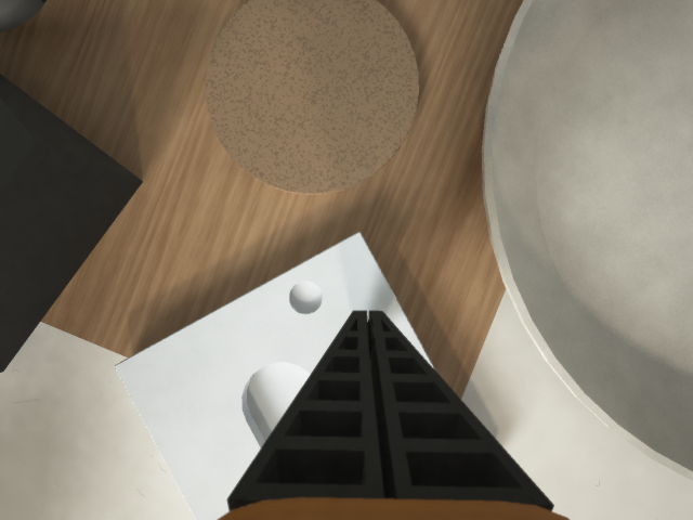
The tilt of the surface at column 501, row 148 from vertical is 56°.
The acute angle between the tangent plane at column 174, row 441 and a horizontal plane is 0°.
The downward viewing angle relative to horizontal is 89°.
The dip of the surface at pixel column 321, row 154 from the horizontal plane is 0°.
